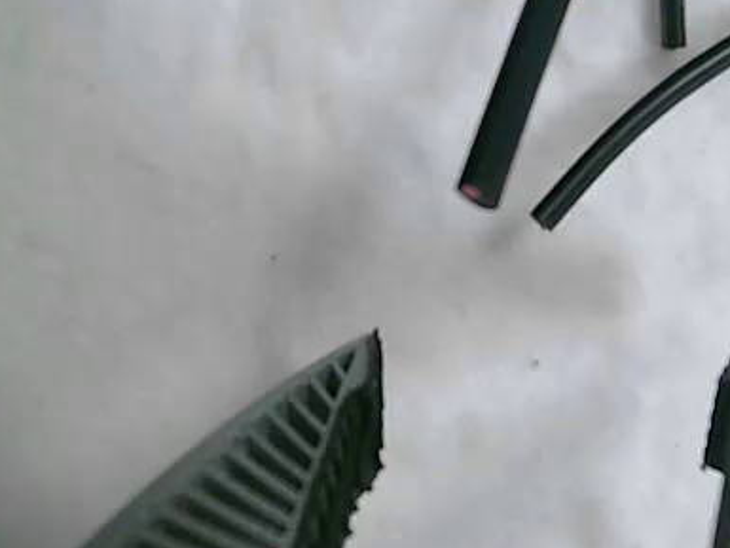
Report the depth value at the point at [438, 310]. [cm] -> 14.6 cm
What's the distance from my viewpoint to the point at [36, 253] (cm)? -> 16.0 cm
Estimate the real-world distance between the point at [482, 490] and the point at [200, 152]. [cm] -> 7.6 cm
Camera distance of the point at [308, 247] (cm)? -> 14.9 cm
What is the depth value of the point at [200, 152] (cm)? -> 15.0 cm
